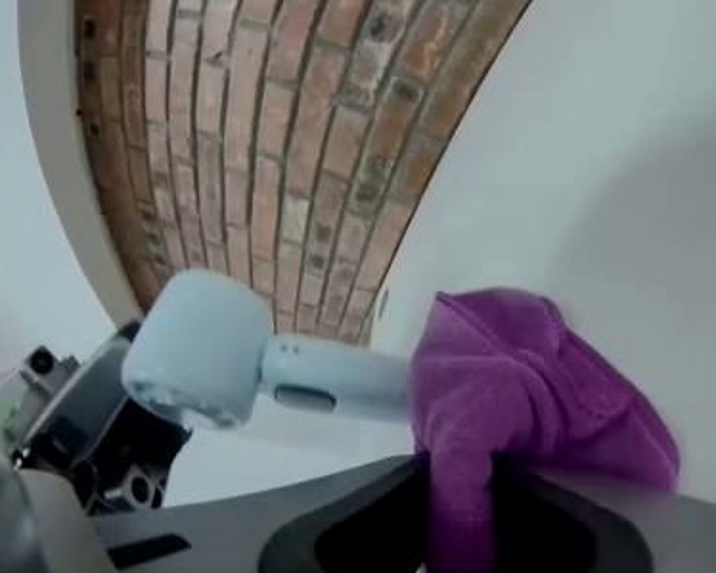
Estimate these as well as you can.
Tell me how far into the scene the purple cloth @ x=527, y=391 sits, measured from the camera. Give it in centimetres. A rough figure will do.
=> 9 cm
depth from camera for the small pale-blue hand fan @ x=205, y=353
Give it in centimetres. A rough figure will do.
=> 12 cm
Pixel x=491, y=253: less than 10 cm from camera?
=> No
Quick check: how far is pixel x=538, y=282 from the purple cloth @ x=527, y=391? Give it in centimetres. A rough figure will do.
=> 8 cm
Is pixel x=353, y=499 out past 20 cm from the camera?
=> No
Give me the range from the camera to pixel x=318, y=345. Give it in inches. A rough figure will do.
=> 5 in
